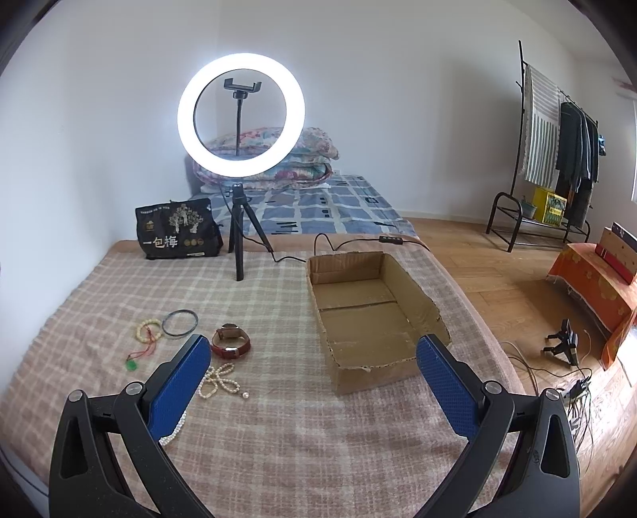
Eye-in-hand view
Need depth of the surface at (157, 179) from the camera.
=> 84.5 cm
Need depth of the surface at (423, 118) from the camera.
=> 140.6 cm
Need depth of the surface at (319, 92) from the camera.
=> 134.1 cm
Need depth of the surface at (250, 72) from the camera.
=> 34.7 cm
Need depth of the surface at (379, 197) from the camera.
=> 115.6 cm
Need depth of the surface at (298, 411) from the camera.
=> 26.3 cm
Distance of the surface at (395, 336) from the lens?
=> 36.1 cm
